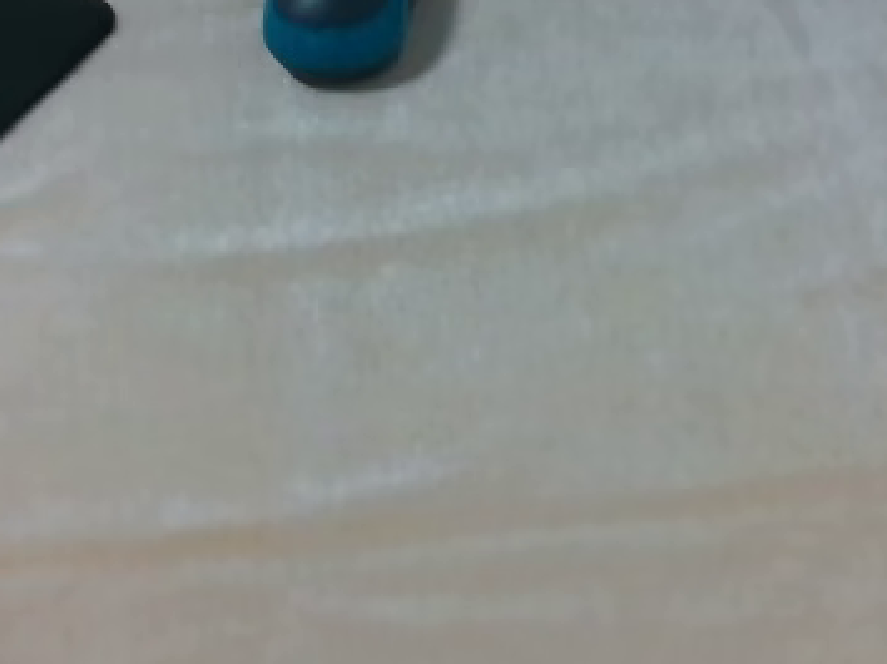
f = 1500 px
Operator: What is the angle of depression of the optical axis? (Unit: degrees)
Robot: roughly 48°
